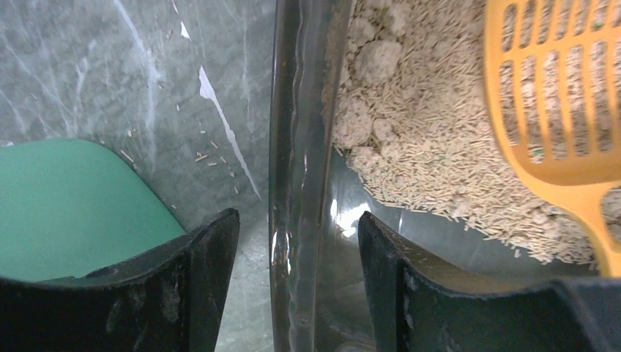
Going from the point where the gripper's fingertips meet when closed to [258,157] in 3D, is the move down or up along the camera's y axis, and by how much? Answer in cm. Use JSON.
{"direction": "up", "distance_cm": 3.2}

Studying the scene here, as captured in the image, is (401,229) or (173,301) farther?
(401,229)

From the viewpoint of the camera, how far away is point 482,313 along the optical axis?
47mm

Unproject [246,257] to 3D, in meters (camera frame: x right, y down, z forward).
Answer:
(-0.052, 0.065, 0.258)

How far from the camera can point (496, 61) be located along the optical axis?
158 mm

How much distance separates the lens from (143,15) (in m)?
0.204

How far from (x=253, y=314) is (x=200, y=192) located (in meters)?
0.120

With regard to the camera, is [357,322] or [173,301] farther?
[357,322]

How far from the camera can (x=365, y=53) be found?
0.173 m

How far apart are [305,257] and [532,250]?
171 mm

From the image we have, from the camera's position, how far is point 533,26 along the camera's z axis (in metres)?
0.156

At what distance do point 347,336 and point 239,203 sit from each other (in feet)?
0.474

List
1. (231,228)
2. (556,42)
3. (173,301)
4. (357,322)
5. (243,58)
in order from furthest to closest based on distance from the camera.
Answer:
(357,322) > (243,58) > (556,42) > (231,228) > (173,301)

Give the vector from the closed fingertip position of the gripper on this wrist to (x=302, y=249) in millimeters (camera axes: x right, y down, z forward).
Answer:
(2, 17, 4)

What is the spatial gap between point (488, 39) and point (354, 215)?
0.132 meters

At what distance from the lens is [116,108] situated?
0.750ft

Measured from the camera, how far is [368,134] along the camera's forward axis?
7.70 inches

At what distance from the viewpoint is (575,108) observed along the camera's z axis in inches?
6.75

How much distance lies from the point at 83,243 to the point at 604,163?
0.273 meters

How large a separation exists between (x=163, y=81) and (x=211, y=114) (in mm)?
39

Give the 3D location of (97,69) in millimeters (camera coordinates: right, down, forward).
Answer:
(-150, -77, 221)

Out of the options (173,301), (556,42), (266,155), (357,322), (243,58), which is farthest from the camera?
(357,322)

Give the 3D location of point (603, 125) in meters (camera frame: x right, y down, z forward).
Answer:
(0.158, -0.028, 0.168)

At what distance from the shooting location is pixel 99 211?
7.45 inches

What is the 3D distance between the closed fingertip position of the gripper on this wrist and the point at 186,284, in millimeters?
71

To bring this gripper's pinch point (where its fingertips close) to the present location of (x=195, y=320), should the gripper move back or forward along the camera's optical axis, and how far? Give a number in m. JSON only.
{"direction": "back", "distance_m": 0.058}
